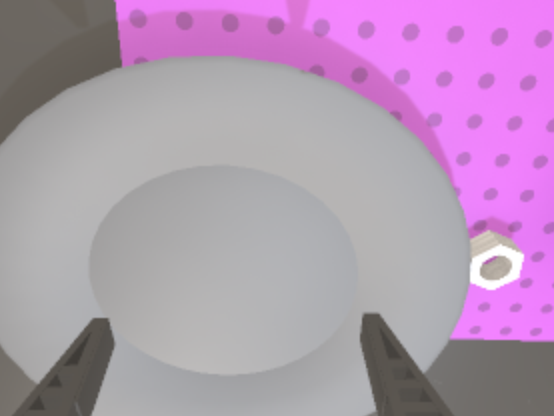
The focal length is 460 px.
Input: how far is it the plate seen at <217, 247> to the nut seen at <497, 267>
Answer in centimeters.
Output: ~14.8 cm
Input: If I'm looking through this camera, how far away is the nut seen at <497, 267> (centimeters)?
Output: ~24.8 cm
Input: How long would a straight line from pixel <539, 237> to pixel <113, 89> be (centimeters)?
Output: ~22.1 cm
